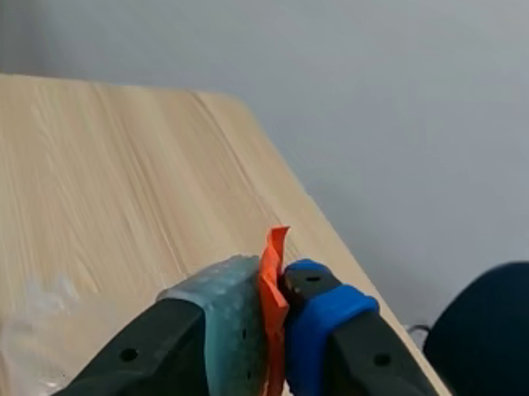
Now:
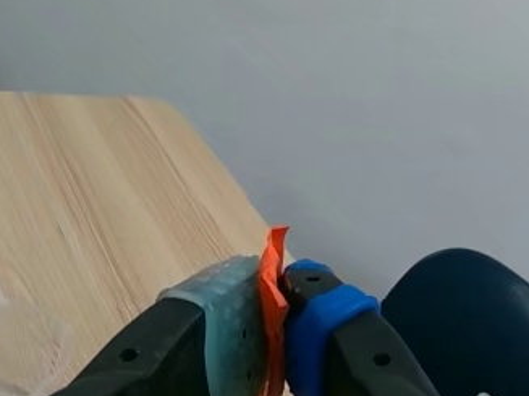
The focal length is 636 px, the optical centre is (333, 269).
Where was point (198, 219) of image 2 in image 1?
[262, 218]
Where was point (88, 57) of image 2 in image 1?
[155, 49]
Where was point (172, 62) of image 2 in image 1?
[238, 57]
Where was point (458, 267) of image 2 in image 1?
[523, 281]
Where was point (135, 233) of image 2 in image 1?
[200, 230]
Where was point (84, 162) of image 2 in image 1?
[152, 155]
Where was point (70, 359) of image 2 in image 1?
hidden
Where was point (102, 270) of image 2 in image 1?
[167, 266]
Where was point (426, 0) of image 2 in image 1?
[502, 4]
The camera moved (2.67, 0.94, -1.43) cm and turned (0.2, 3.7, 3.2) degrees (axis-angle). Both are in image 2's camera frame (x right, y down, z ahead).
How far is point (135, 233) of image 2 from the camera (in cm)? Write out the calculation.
Match in image 1: (200, 230)
Lens distortion: small
With the camera's turn undone = (200, 230) rotated by (-0.2, -3.7, -3.2) degrees = (155, 240)
Parallax in x = 155 - 135 = 20 px
Pixels from centre = 155 - 333 = -178 px
Depth = (focal length * move right - pixels from centre * move ahead) / parallax = (636 * 2.67 - (-178) * (-1.43)) / 20 = (1698.12 - 254.54) / 20 = 1443.58 / 20 = 72.2 cm
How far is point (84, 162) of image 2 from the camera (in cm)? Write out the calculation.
Match in image 1: (152, 155)
Lens distortion: small
With the camera's turn undone = (152, 155) rotated by (-0.2, -3.7, -3.2) degrees = (101, 167)
Parallax in x = 101 - 84 = 17 px
Pixels from centre = 101 - 333 = -232 px
Depth = (focal length * move right - pixels from centre * move ahead) / parallax = (636 * 2.67 - (-232) * (-1.43)) / 17 = (1698.12 - 331.76) / 17 = 1366.36 / 17 = 80.4 cm
